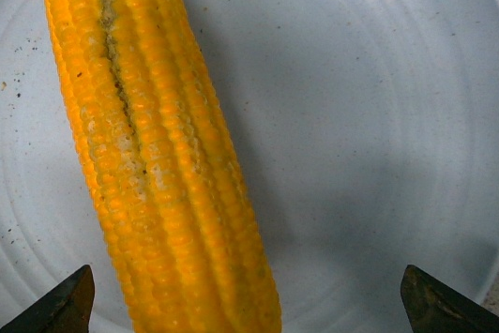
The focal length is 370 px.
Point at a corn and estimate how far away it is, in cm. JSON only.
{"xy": [156, 149], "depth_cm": 9.9}
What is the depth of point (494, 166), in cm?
13.1
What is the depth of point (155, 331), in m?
0.10
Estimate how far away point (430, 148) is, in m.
0.14
